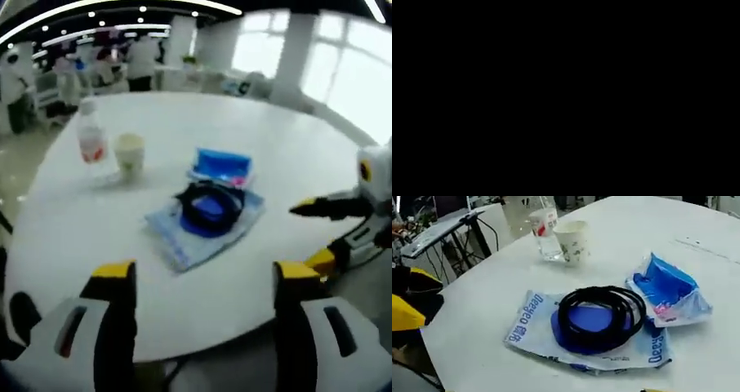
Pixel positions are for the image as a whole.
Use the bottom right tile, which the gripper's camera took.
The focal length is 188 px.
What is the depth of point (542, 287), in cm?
33.6
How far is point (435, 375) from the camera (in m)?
0.250
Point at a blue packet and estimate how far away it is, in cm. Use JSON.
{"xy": [535, 327], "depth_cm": 26.0}
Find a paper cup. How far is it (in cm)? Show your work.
Location: (572, 242)
Edges: (559, 243), (585, 243)
Apparent size = 585 - 559 = 26 px
Physical size ≈ 4.7 cm
Distance = focal length × physical size / apparent size = 188 × 4.7 / 26 = 34.0 cm
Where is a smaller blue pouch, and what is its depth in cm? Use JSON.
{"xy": [664, 287], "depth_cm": 22.6}
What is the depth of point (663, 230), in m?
0.408
